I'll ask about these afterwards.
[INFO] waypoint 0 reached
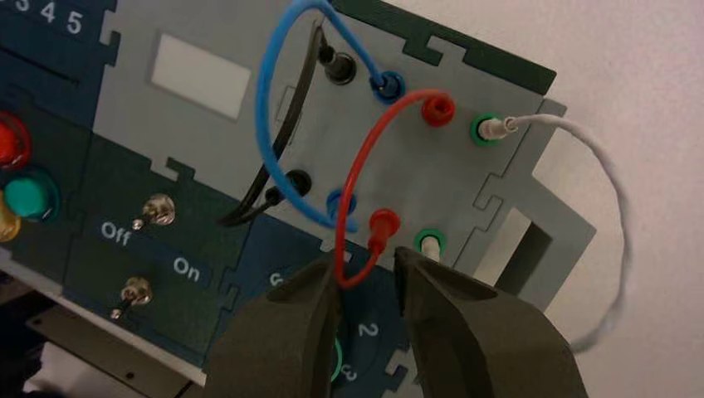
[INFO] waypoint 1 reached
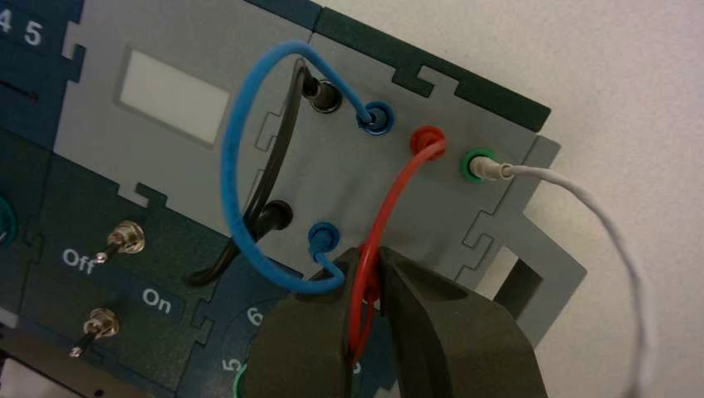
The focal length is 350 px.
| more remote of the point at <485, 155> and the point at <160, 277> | point at <160, 277> |
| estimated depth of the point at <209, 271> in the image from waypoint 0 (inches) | 7.4 |
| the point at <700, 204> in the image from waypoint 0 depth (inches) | 8.5 |
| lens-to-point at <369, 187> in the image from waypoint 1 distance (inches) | 5.9 |
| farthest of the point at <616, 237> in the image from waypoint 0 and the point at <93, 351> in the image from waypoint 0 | point at <93, 351> in the image from waypoint 0 |
